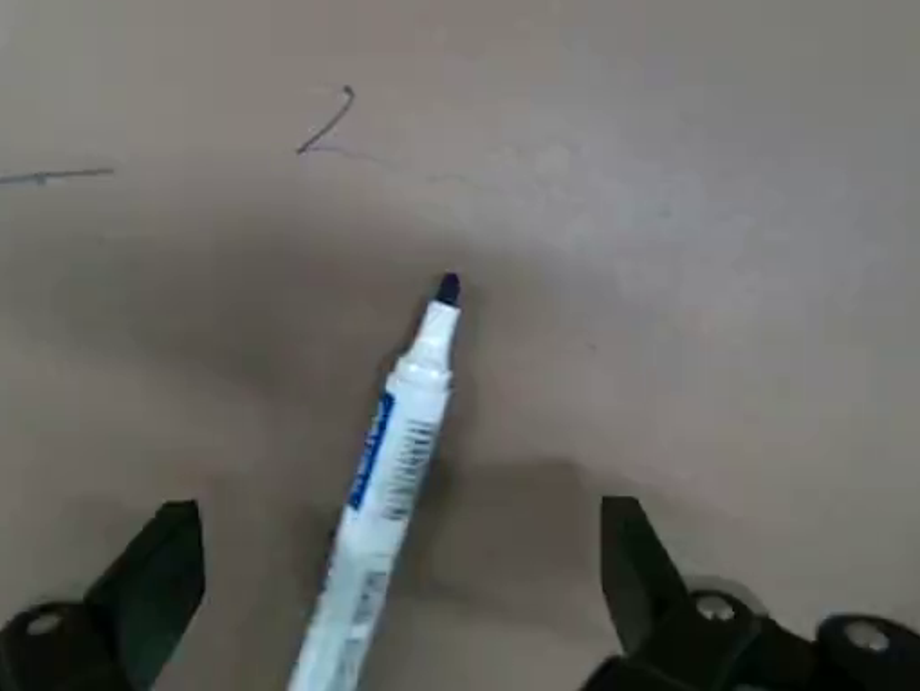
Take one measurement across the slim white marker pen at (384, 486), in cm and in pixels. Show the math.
Real size: about 1.5 cm
Opposite edges: (356, 477), (418, 497)
Apparent size = sqrt((418 - 356)^2 + (497 - 477)^2) = 65 px
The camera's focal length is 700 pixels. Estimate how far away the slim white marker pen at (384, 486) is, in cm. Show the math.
Distance from the camera = focal length * real size / apparent size = 700 * 1.5 / 65 = 16.2 cm
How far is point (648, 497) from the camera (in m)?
0.167
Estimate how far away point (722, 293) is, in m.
0.166
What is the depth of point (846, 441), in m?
0.165
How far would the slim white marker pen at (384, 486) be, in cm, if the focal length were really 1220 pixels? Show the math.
Distance from the camera = focal length * real size / apparent size = 1220 * 1.5 / 65 = 28.2 cm
